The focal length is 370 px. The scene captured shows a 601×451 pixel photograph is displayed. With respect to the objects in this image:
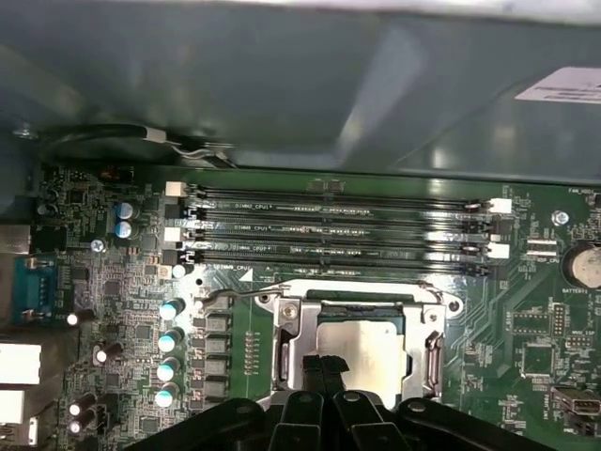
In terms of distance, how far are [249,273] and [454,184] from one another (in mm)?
111

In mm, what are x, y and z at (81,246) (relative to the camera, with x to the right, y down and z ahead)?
(-107, 8, 182)

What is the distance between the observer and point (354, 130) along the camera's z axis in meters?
0.12

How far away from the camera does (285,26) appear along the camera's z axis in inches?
2.61

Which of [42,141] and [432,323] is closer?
[42,141]

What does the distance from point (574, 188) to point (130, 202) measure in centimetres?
22.2

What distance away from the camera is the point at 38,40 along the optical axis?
77mm

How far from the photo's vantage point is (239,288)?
18.3 centimetres

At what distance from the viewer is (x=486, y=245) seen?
0.563 ft

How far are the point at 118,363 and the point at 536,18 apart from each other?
7.92 inches

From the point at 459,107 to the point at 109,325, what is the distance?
0.18 meters

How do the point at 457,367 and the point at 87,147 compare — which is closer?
the point at 87,147

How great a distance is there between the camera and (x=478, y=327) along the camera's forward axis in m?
0.19

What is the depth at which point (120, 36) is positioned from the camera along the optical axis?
2.88 inches

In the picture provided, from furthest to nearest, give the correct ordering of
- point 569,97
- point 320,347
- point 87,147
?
point 320,347 → point 87,147 → point 569,97

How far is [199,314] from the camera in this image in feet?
0.60

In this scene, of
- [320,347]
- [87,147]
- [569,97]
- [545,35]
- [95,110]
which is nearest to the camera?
[545,35]

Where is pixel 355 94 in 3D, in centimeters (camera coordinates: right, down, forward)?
(1.4, -3.4, 9.4)

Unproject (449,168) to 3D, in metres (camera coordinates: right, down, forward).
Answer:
(0.069, -0.028, 0.170)

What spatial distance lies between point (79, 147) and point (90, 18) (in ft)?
0.33

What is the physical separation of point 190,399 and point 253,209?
0.324 feet

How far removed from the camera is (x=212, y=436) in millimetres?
95

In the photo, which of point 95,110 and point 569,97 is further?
point 95,110
